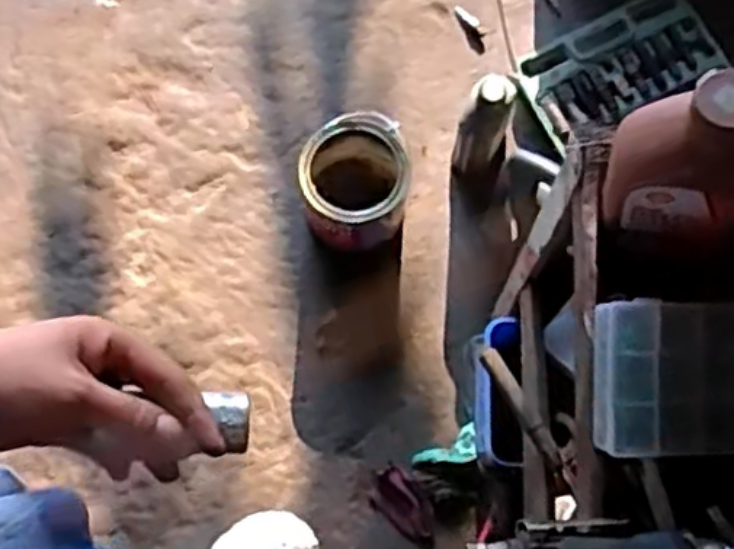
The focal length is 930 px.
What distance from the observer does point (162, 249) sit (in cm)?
154.0

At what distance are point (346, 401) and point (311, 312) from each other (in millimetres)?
151

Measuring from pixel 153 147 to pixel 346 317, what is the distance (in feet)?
1.359

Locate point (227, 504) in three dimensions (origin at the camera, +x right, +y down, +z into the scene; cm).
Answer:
(-20.5, 33.9, 137.5)

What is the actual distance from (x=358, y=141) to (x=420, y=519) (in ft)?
1.891

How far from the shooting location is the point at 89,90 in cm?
154.6

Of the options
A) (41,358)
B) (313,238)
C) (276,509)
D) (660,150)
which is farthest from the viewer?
(313,238)

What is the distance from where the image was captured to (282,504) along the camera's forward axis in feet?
4.475

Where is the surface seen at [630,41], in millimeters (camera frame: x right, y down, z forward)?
(452, -401, 1588)

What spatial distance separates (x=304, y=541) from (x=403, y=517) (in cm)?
14.9

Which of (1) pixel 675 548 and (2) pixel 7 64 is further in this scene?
(2) pixel 7 64

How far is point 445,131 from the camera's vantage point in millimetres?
1527

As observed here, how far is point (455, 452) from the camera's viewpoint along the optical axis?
1.388 metres

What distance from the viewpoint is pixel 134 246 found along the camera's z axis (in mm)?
1491

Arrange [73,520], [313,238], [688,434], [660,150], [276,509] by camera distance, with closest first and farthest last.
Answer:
[660,150] < [688,434] < [73,520] < [276,509] < [313,238]

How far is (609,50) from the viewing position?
1.589 meters

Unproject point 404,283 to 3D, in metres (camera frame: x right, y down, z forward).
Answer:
(0.060, 0.015, 1.467)

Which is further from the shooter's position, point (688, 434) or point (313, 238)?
point (313, 238)

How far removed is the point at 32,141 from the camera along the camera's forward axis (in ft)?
5.003

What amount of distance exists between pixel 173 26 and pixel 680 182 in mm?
1202

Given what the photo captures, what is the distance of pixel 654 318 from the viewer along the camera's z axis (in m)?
0.639

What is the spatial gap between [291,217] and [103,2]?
0.481 metres

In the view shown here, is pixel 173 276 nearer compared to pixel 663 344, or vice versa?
pixel 663 344
